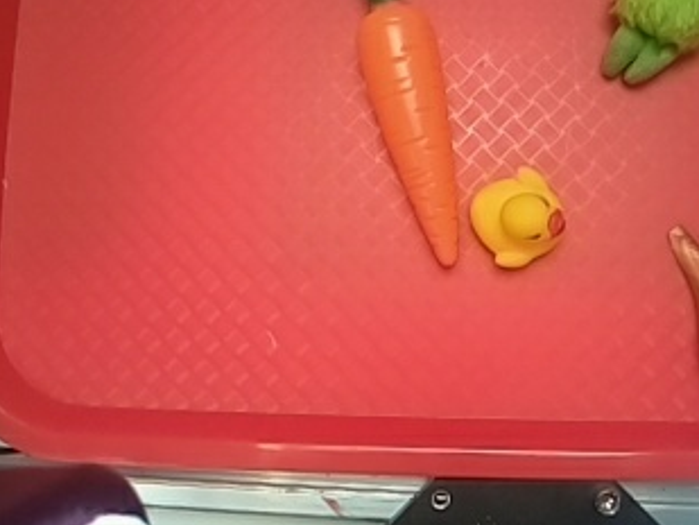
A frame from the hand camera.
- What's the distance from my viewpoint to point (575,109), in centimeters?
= 27.9
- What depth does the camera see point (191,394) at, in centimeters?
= 28.5
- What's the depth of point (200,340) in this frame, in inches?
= 11.3
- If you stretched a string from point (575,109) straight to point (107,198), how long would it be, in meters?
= 0.183
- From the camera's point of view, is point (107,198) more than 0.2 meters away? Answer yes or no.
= Yes.
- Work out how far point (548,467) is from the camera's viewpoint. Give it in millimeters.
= 260
